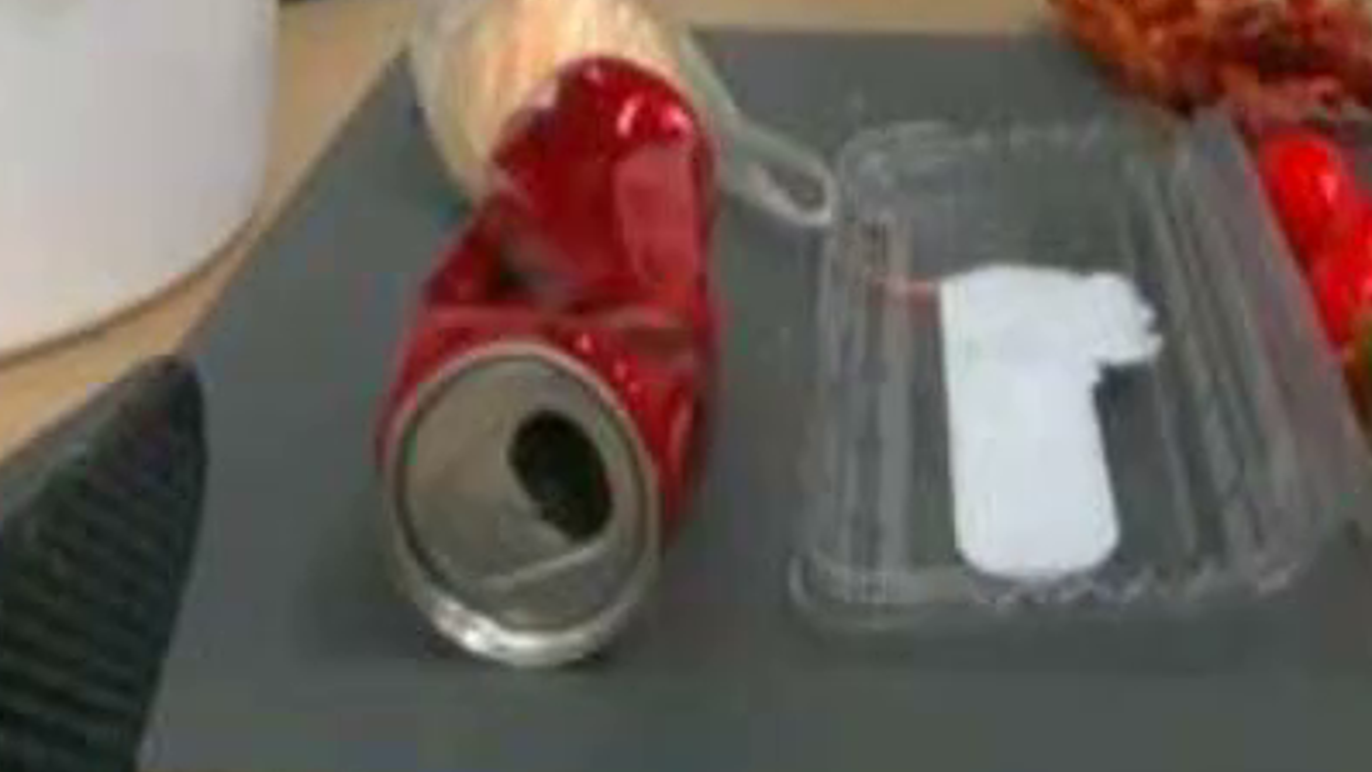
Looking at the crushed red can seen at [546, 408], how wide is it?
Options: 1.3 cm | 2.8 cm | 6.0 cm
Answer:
6.0 cm
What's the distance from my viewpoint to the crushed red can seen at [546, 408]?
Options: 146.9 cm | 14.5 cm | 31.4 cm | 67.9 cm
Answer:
31.4 cm
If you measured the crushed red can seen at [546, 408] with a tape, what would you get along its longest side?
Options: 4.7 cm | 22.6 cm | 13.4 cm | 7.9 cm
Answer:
13.4 cm
